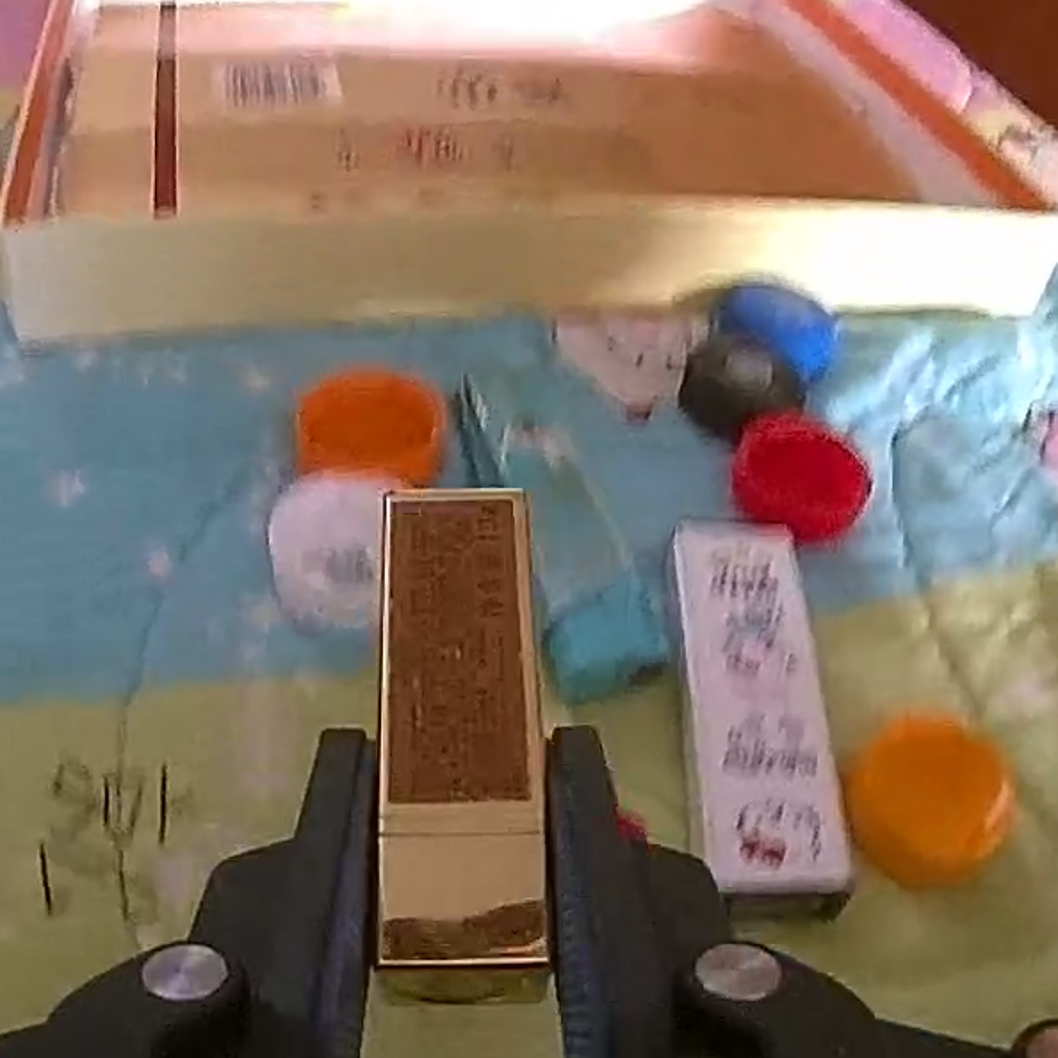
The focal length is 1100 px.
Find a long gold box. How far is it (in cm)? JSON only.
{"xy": [455, 699], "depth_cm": 11.6}
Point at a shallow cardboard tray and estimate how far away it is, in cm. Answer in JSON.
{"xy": [529, 280], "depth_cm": 26.4}
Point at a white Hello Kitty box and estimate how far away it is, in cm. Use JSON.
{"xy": [756, 699], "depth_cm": 18.5}
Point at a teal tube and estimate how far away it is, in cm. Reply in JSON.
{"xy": [563, 531], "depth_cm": 21.0}
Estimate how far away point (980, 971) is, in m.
0.158
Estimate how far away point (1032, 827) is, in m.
0.180
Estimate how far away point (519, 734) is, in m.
0.114
